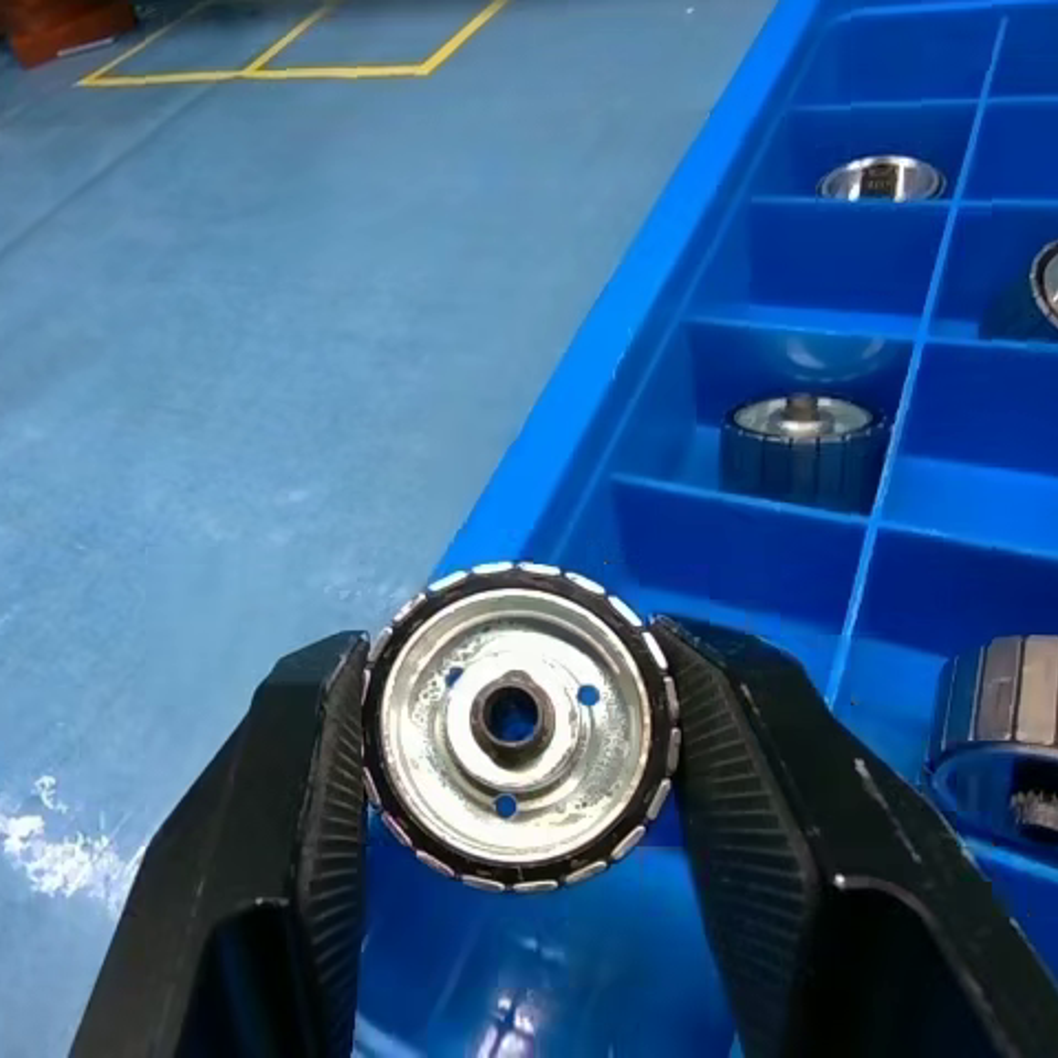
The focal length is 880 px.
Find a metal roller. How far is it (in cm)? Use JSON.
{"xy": [1032, 732], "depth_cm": 12.9}
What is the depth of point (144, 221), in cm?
40.3
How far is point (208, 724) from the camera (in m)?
0.211
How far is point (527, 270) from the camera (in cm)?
31.9
